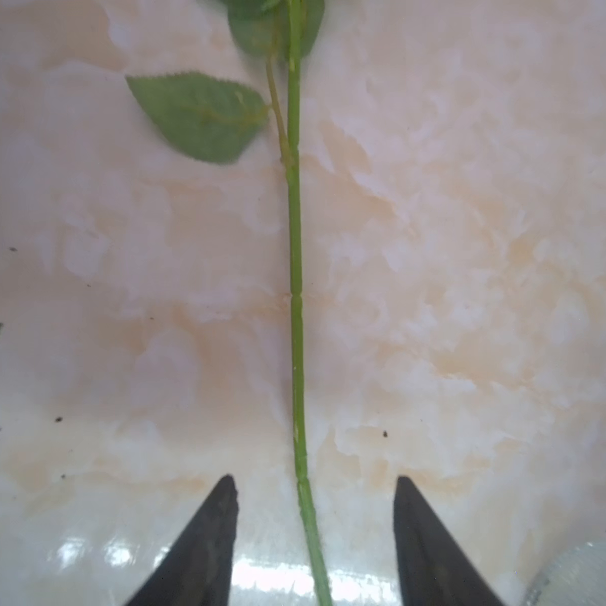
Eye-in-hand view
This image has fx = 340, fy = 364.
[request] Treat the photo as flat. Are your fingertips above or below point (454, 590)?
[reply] Above.
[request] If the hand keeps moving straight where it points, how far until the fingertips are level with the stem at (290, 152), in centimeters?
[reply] 9.4cm forward.
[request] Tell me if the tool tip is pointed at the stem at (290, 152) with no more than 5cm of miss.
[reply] No.
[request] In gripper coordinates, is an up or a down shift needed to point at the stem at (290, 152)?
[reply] Up.
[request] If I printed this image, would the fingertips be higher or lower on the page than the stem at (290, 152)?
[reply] Lower.
